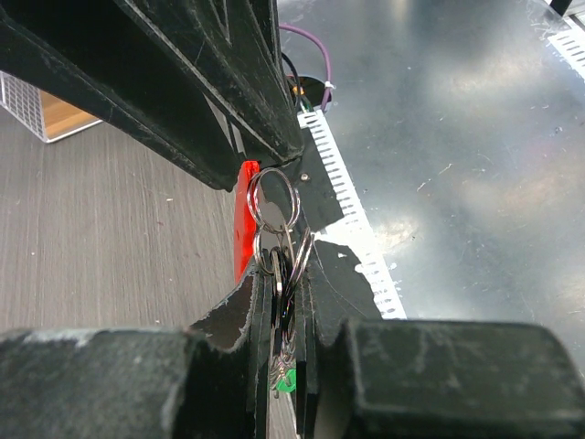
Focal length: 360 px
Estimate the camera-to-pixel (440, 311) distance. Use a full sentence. From where the picture was taken, pixel (440, 311) is about 0.370 m away.
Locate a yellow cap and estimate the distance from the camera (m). I don't see any yellow cap in this image.
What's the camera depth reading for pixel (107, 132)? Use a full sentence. The z-distance from the camera to pixel (107, 132) is 0.543 m.
